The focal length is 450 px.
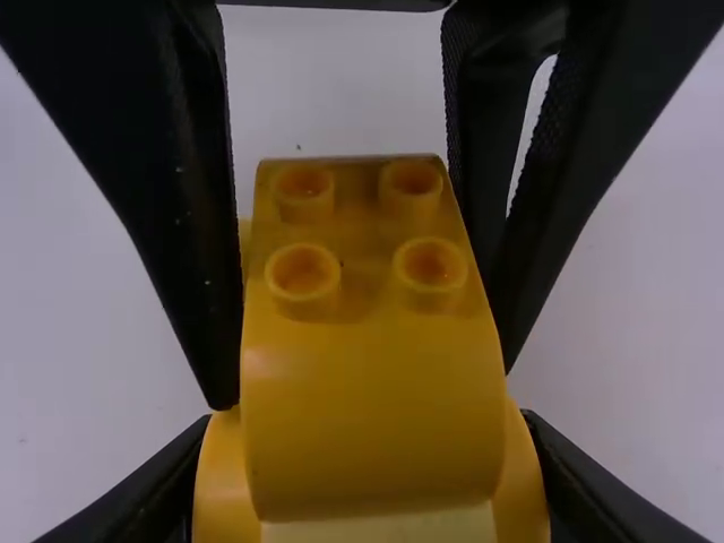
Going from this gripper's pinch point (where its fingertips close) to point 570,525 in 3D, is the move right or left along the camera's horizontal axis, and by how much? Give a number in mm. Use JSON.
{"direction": "right", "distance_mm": 30}

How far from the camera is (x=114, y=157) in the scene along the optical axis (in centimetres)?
5.1

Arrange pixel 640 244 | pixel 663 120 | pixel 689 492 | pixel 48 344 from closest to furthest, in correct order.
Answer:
pixel 689 492 → pixel 48 344 → pixel 640 244 → pixel 663 120

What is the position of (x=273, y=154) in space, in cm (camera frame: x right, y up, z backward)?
(-3.4, 4.7, -16.9)

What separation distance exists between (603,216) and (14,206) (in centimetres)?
20.3

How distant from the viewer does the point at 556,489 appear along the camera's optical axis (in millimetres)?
68

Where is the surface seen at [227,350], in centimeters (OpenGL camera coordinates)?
(-2.3, -1.2, -7.4)

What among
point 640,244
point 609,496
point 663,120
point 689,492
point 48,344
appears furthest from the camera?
point 663,120

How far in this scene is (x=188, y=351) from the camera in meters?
0.072

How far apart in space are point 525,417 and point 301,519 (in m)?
0.048

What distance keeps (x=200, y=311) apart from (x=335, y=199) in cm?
2.7

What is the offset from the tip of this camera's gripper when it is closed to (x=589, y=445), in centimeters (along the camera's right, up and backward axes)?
(5.1, -0.4, -0.6)

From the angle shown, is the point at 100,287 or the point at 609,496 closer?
the point at 609,496

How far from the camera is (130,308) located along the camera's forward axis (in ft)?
0.419

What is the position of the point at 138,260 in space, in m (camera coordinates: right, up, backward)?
(-0.070, 0.005, -0.138)

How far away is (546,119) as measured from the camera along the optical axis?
0.202 feet

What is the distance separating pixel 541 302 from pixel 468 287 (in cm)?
2.4

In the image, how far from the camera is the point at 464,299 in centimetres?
5.9

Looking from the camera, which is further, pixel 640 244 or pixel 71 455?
pixel 640 244

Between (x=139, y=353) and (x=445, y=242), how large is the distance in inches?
3.78

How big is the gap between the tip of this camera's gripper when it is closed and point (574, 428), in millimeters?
49

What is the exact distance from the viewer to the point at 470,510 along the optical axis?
6.1 cm

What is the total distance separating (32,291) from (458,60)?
0.134 meters

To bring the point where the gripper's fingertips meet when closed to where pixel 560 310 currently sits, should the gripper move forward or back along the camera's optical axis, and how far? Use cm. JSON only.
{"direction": "forward", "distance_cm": 3.3}

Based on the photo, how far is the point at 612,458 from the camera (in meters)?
0.098

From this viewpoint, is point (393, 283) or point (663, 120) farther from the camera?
point (663, 120)

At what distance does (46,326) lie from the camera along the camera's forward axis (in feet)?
0.407
